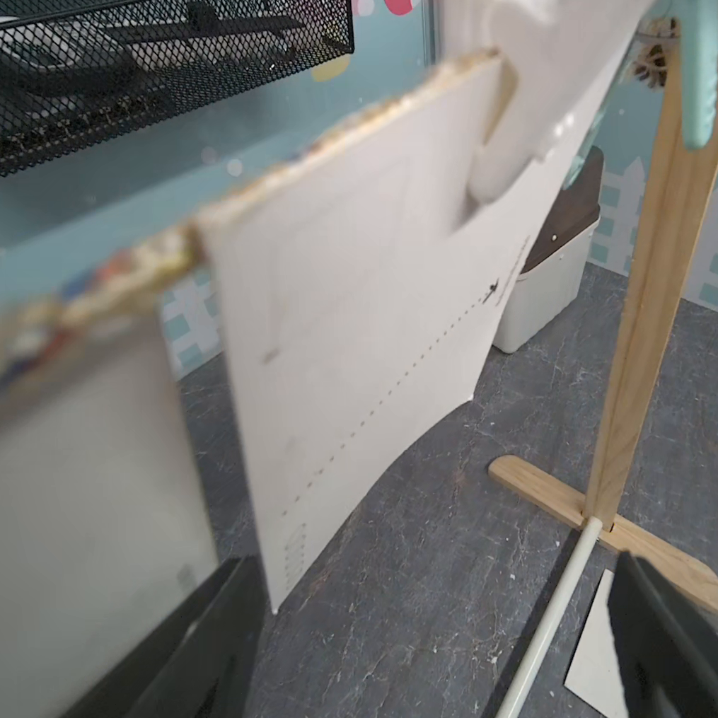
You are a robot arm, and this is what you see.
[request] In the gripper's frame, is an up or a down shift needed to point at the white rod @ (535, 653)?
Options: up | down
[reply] down
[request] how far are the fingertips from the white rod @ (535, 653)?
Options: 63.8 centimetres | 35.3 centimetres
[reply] 35.3 centimetres
